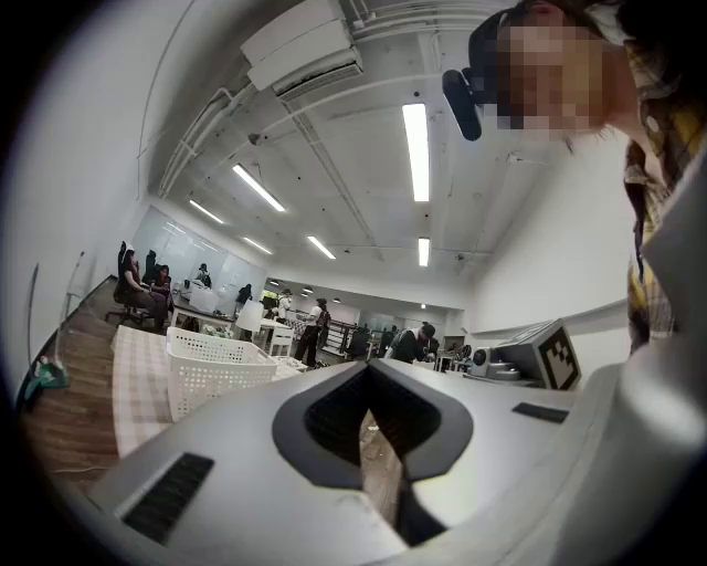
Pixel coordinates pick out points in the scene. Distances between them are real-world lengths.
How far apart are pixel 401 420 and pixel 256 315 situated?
1.122 metres

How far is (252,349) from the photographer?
0.598 m

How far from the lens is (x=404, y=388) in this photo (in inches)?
2.80

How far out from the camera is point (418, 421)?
0.196 feet

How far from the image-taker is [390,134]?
1576 mm

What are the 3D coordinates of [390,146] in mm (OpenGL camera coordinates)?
(336, 1614, -1727)

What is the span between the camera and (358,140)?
1.737 metres

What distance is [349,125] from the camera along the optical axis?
1558 millimetres

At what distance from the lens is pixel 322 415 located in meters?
0.061

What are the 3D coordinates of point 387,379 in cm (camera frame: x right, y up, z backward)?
(1.4, -5.8, -8.5)

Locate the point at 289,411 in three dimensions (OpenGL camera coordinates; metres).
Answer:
(-0.027, -0.050, -0.049)

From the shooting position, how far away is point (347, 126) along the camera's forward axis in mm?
1575

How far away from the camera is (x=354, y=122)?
4.959 feet
